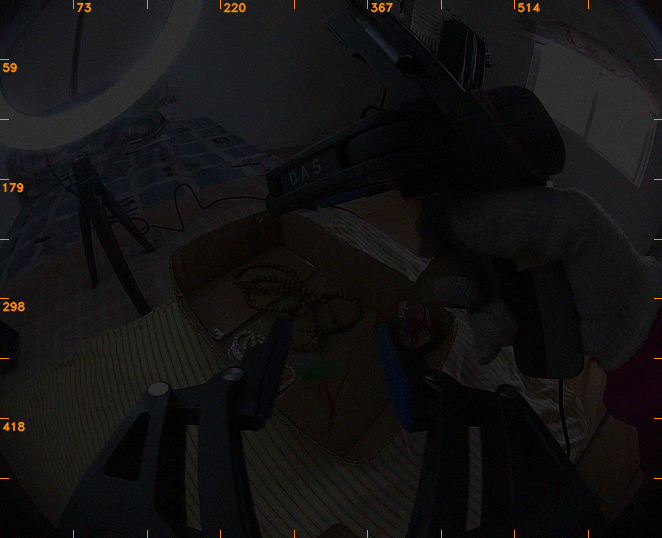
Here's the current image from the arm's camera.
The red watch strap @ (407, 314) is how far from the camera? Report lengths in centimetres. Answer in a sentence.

Its depth is about 21.6 cm.

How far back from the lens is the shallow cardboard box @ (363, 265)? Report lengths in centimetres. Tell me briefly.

27.9 cm, roughly.

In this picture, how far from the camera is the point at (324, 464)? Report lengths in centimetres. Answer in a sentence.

It's 16.3 cm away.

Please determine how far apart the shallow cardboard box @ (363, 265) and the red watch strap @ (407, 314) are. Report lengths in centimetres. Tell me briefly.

About 8.3 cm.

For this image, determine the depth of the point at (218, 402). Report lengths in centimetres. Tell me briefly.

6.0 cm.

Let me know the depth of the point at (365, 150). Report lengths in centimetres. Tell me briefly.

About 7.5 cm from the camera.

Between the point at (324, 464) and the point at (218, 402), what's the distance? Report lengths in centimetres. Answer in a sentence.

The distance is about 16.7 cm.

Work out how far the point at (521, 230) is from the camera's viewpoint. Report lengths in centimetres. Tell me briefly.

Maybe 6.1 cm.

